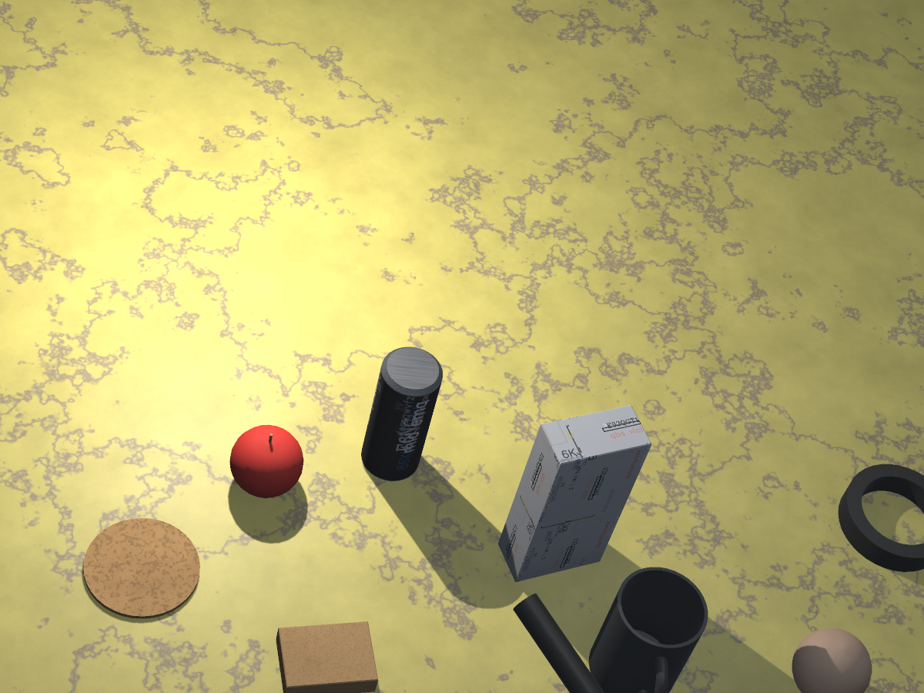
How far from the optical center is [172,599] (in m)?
1.480

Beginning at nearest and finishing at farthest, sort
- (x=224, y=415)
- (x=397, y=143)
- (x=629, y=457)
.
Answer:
(x=629, y=457) → (x=224, y=415) → (x=397, y=143)

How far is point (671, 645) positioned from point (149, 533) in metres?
0.449

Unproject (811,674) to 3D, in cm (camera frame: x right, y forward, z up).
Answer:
(29.2, 149.5, -27.4)

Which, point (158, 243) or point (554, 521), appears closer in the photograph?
point (554, 521)

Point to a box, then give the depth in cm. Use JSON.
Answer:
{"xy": [326, 658], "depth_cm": 145.2}

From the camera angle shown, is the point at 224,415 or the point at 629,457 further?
the point at 224,415

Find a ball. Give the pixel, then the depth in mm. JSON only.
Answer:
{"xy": [831, 663], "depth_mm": 1488}

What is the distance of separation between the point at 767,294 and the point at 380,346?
41.7 cm

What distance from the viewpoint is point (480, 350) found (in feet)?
5.629

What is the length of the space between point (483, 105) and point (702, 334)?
364 millimetres

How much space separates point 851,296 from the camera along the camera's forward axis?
6.079 ft

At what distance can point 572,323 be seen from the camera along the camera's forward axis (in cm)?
175.9

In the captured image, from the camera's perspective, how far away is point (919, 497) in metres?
1.684

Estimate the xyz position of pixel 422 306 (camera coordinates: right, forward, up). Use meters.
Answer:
(-0.039, 1.738, 0.039)

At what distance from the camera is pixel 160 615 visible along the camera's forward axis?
57.95 inches

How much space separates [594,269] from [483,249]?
0.377 ft

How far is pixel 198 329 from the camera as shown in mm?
1669

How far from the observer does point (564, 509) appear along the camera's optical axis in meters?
1.482
